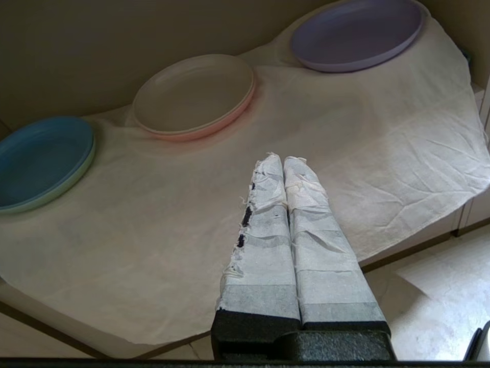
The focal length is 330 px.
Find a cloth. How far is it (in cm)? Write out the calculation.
Position in the image: (114, 253)
Endpoints: (11, 285), (469, 77)
Apparent span = √((469 - 11)² + (285 - 77)²) = 503 px
Physical span ≈ 71.5 cm
Depth = focal length × physical span / apparent span = 330 × 71.5 / 503 = 46.9 cm
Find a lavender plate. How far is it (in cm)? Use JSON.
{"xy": [357, 33], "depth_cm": 53.6}
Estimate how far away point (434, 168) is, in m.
0.482
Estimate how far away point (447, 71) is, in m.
0.462
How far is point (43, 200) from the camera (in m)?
0.463
